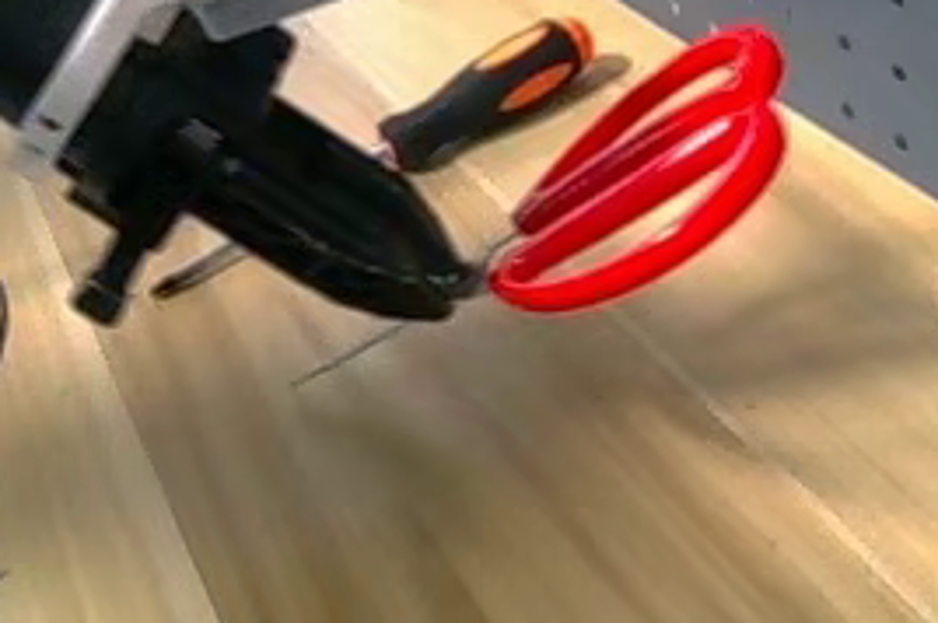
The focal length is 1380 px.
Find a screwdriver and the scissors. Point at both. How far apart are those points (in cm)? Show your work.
Screwdriver: pixel (523, 71), depth ≈ 48.9 cm
Scissors: pixel (631, 159), depth ≈ 34.6 cm
Gap in the image plane ≈ 3.9 cm
Depth gap = 48.9 - 34.6 = 14.3 cm
Total distance = sqrt(gap in the image plane^2 + depth gap^2) = sqrt(3.9^2 + 14.3^2) = 14.8 cm
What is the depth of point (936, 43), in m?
0.373
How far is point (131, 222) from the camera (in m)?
0.355
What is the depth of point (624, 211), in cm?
34.0
